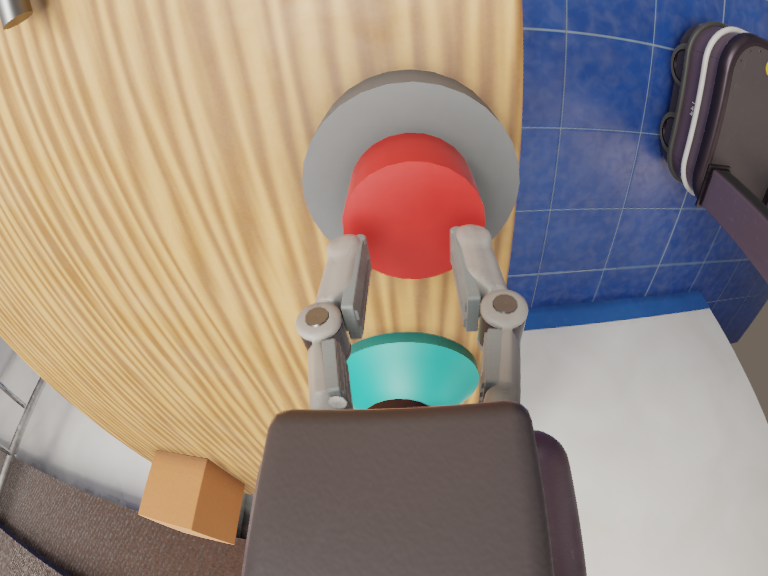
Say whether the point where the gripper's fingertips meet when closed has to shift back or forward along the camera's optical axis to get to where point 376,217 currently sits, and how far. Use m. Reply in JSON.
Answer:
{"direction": "forward", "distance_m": 0.019}

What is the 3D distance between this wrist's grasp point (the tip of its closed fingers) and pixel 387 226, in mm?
28

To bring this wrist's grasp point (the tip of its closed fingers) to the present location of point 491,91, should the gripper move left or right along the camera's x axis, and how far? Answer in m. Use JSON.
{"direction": "right", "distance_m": 0.042}

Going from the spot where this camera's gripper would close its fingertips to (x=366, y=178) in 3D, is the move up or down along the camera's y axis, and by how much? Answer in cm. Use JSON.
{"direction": "up", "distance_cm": 3.2}

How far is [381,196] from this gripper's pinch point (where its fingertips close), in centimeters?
3.1

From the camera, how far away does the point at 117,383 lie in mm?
382

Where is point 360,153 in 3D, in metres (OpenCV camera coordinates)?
(-0.010, -0.057, 0.149)

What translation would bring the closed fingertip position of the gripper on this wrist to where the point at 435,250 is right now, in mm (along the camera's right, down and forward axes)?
(12, -9, 29)

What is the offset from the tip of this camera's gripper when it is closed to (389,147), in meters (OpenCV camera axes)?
(-0.006, -0.047, 0.015)

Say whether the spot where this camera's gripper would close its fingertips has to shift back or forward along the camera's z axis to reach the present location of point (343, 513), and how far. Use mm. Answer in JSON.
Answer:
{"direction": "back", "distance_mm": 88}

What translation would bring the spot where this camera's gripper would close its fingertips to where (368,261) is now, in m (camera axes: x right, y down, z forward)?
(-0.014, -0.002, 0.007)

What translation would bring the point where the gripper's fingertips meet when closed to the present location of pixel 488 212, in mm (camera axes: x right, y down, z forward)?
(41, -29, 48)

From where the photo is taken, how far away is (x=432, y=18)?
5.07 inches

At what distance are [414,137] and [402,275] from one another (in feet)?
0.193

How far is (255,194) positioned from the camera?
0.195 metres

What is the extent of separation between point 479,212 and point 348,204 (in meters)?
0.050

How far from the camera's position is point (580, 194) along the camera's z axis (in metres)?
1.099

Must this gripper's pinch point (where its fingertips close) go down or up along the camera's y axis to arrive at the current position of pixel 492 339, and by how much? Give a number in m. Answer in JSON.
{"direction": "down", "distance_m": 0.019}

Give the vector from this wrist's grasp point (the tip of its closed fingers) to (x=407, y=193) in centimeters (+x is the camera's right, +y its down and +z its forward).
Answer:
(0.0, -2.8, 1.1)

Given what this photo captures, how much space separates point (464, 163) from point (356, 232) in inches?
2.06
